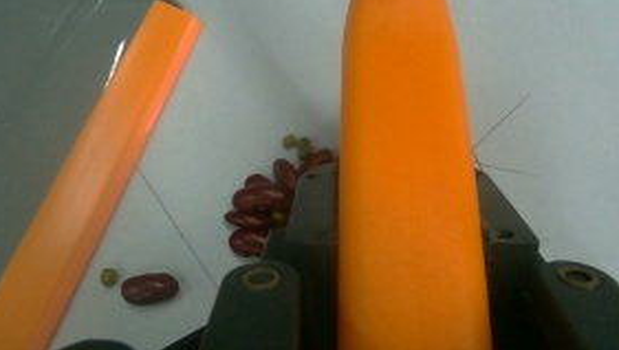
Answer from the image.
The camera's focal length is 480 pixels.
**Depth-wise, which is further back, the beans at (265, 203) or the handle at (410, 133)? Answer in JSON.**
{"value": "beans"}

**Find the distance between the lip at (67, 210) and the camera. In millimeters, please. Answer in JSON.**
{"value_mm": 140}

**I need the actual distance from pixel (29, 287) to the handle at (410, 133), not the on-screen one. In millimeters, please. Answer in JSON.**
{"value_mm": 113}

